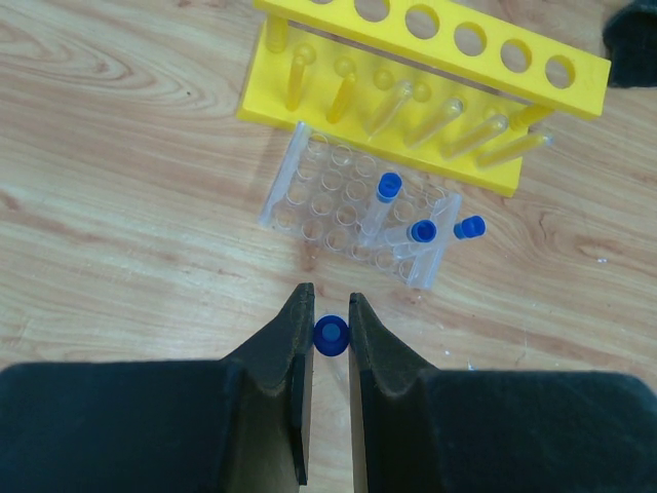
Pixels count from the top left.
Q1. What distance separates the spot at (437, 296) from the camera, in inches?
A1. 12.9

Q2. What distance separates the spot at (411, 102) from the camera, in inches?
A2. 12.4

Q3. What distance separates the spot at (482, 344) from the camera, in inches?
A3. 13.1

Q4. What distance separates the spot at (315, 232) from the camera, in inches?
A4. 12.3

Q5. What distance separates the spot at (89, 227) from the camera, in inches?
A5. 11.1

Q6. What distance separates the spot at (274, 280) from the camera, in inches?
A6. 12.0

